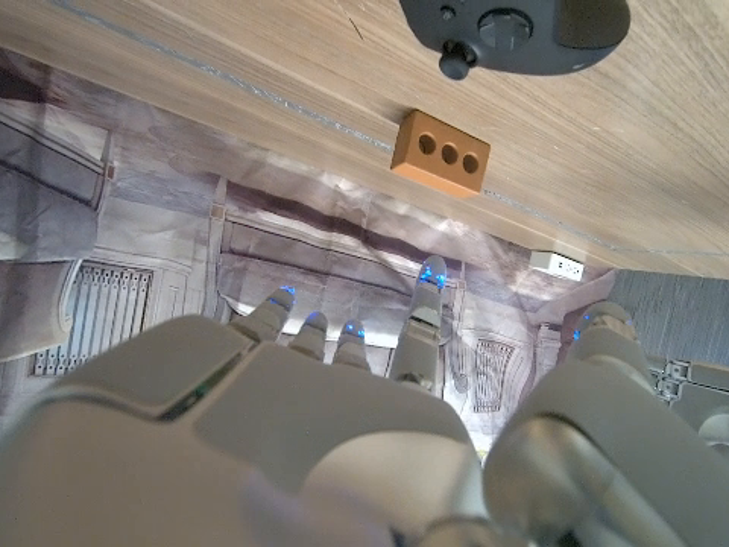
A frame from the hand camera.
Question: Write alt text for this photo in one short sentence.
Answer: A grey robot hand with blue lights on its fingers reaches toward a wooden surface holding a few small objects.

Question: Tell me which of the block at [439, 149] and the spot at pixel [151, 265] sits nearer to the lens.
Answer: the block at [439, 149]

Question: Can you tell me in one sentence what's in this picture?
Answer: A robot hand points toward a wood-grain tabletop with a black game controller, an orange brick with three holes and a small white block, with a printed sheet showing architectural details beyond it.

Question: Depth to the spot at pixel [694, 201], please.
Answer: 35.5 cm

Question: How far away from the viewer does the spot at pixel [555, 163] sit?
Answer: 37.0 cm

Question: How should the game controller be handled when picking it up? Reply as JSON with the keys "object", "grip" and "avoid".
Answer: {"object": "black game controller", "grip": "hold it gently by the solid body or handles", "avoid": "pressing on the thumbstick or directional pad"}

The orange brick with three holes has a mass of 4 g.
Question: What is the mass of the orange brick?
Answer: 4 g

